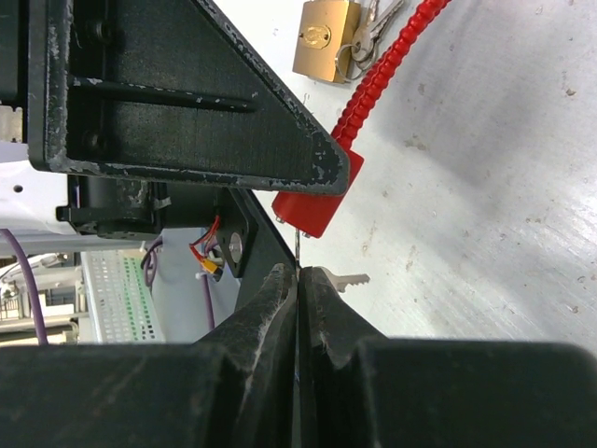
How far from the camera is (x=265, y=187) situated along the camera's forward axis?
12.3 centimetres

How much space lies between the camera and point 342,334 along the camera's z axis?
0.083 meters

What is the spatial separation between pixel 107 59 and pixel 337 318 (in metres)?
0.096

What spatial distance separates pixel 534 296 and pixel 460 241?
3.9cm

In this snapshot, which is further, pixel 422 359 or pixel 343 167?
pixel 343 167

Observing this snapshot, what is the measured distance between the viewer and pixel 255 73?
119mm

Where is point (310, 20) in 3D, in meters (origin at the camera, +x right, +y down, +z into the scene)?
(0.008, -0.133, 0.263)

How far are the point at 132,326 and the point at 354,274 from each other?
592 mm

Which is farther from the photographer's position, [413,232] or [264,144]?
[413,232]

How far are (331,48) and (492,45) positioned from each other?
0.350 ft

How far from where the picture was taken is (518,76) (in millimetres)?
154

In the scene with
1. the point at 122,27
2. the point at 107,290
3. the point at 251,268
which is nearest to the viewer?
the point at 122,27

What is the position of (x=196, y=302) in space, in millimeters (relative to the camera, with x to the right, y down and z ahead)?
(-142, 109, 566)

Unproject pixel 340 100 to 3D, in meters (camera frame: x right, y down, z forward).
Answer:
(0.027, -0.079, 0.257)

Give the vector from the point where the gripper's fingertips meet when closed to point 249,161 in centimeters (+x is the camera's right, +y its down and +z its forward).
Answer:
(-1.4, -3.7, -2.8)

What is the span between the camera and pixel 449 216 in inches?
7.26

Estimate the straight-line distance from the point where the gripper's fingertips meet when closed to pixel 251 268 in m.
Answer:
0.246

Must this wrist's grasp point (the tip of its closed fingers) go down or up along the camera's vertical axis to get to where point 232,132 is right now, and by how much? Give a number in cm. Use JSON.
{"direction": "up", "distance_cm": 4.5}

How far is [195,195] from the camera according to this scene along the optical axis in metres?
0.421

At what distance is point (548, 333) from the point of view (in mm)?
145

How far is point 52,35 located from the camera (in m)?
0.102

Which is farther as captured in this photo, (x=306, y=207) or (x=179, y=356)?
(x=306, y=207)

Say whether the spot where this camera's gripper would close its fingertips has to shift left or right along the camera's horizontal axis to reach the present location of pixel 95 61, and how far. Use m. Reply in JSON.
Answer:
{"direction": "left", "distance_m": 0.056}

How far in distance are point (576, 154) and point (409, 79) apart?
0.093m

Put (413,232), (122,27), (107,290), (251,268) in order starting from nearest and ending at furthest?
(122,27), (413,232), (251,268), (107,290)

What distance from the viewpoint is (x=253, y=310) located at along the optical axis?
0.323 feet

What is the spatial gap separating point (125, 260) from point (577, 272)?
79.8cm
